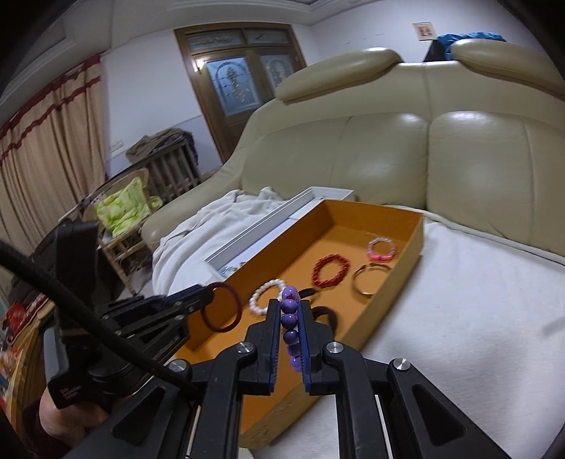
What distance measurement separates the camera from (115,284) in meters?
1.490

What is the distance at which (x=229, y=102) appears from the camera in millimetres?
2520

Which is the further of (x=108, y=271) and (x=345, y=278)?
(x=108, y=271)

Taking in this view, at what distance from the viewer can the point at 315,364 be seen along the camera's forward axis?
0.076 metres

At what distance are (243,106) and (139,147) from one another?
5.647 ft

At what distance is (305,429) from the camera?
168mm

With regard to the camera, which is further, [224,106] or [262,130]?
[224,106]

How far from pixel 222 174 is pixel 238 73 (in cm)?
274.4

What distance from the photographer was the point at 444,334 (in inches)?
7.12

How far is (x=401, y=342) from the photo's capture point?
0.659 feet

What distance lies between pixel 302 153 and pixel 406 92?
1.251ft

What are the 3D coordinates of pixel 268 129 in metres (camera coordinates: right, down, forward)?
(-0.079, -0.538, 0.875)

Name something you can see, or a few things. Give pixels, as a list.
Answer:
- purple bead bracelet (290, 318)

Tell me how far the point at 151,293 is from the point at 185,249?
981 mm

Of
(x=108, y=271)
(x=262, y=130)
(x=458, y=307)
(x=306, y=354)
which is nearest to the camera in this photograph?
(x=306, y=354)

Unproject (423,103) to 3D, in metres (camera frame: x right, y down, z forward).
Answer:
(0.371, -0.391, 0.396)

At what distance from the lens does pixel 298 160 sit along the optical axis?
0.625m

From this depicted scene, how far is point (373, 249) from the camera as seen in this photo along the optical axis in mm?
335
